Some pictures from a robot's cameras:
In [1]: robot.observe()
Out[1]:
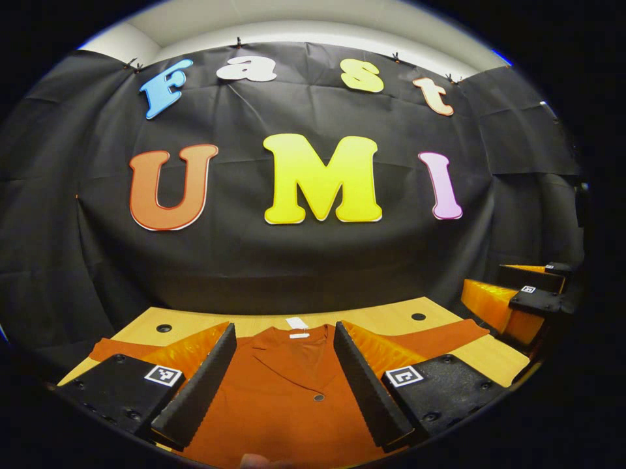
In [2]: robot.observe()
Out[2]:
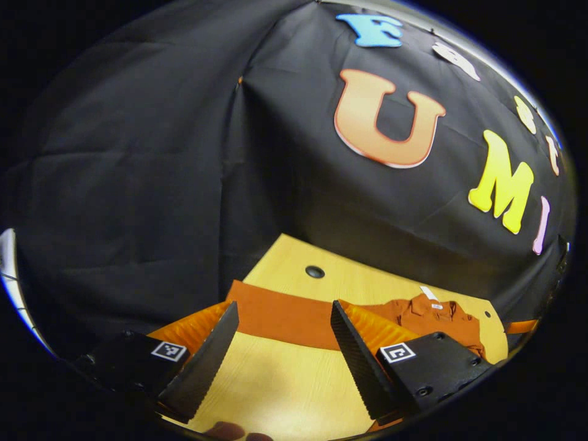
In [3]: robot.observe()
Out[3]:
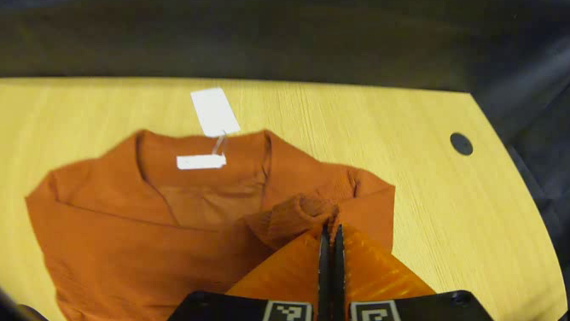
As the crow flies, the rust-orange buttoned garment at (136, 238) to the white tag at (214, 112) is 0.198 m.
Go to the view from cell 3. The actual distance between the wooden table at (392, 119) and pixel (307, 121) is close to 0.136 m.
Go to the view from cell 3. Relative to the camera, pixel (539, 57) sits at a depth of 0.317 m.
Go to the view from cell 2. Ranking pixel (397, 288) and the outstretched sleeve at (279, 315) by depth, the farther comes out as pixel (397, 288).
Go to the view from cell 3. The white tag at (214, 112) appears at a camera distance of 0.335 m.
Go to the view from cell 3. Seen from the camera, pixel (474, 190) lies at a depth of 0.340 m.
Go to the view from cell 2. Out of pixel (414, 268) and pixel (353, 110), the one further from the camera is pixel (414, 268).
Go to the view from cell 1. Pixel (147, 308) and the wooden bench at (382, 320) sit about 0.808 m from each other.
